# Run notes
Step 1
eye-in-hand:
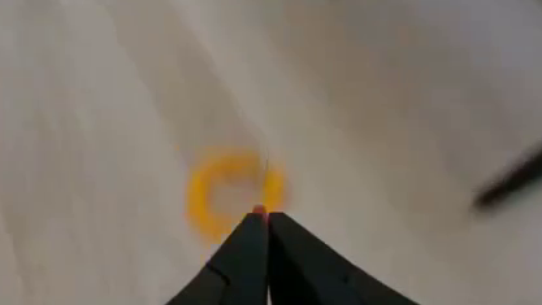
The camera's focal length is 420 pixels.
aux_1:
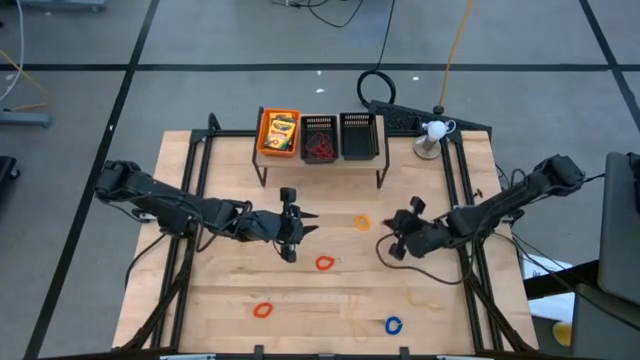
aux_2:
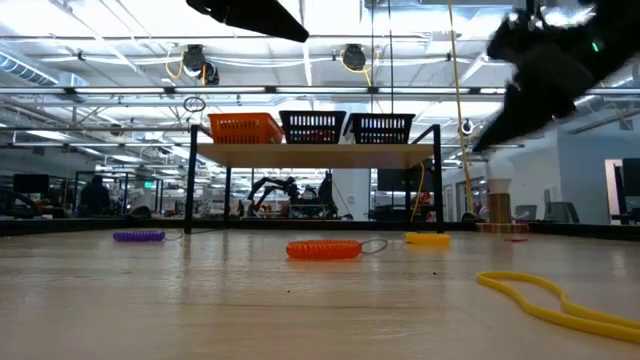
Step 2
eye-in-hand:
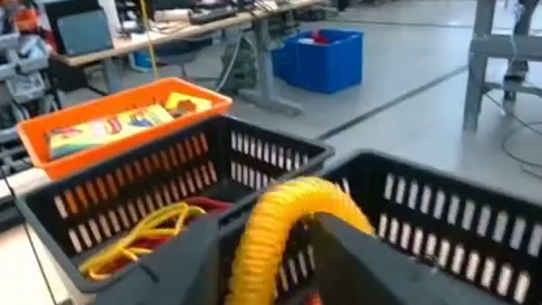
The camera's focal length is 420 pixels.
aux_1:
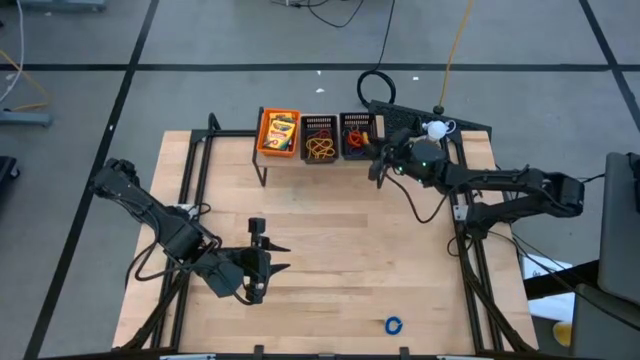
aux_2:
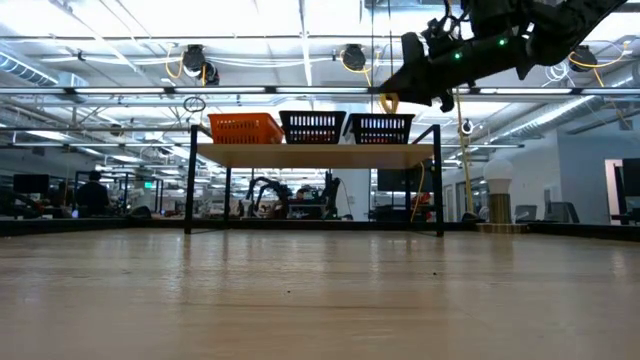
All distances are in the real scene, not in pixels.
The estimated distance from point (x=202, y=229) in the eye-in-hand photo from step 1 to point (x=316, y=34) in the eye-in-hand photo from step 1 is 16.7 cm.
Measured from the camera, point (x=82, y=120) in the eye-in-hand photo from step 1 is 22.9 cm away.
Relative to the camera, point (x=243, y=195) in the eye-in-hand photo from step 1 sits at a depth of 22.4 cm.
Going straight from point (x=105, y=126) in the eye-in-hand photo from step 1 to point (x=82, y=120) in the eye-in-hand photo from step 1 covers 1.4 cm.
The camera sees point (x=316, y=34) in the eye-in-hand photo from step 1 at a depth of 30.3 cm.
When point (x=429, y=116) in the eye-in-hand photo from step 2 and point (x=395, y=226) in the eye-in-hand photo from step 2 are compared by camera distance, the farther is point (x=429, y=116) in the eye-in-hand photo from step 2.
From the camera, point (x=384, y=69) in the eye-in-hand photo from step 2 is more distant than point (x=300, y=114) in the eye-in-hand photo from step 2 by 71.0 cm.
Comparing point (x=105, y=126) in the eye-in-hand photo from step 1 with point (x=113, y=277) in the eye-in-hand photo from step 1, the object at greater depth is point (x=105, y=126) in the eye-in-hand photo from step 1.
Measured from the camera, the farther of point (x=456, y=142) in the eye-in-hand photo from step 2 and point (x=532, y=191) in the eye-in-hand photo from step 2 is point (x=456, y=142) in the eye-in-hand photo from step 2.
